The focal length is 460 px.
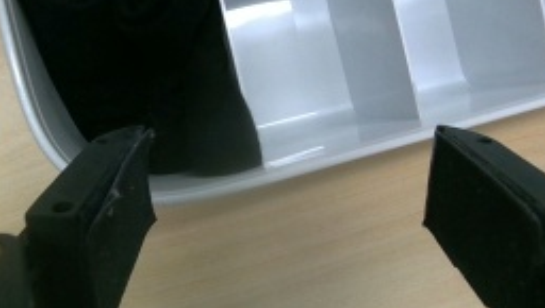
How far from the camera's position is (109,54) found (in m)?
0.135

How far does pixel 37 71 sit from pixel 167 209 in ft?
0.298

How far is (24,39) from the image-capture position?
121 mm

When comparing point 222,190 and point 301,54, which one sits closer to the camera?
point 222,190

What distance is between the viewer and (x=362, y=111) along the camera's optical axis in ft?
0.682

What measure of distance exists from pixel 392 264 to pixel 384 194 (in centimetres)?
3.5

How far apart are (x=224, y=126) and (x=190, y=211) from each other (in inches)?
2.91

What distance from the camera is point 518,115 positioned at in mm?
248

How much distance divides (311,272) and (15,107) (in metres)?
0.150

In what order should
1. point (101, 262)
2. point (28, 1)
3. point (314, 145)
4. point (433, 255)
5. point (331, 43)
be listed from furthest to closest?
point (433, 255)
point (331, 43)
point (314, 145)
point (28, 1)
point (101, 262)

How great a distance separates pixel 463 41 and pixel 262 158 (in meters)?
0.136

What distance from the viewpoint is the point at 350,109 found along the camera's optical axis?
217 millimetres

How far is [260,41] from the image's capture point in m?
0.207

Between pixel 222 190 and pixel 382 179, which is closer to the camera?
pixel 222 190

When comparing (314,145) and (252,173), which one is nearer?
(252,173)

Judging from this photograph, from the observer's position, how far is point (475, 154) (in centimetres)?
8.8

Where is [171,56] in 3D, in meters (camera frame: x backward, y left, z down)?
(-0.139, 0.031, -0.030)

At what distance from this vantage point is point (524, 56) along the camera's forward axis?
0.194 meters

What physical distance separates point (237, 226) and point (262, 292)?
33 millimetres

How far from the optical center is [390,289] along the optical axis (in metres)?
0.231

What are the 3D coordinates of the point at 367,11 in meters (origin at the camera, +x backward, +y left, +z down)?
(-0.181, -0.037, -0.056)

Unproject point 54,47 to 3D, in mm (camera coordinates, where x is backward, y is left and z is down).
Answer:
(-131, 64, -31)

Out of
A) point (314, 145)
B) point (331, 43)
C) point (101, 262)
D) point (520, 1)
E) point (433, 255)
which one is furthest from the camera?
point (433, 255)
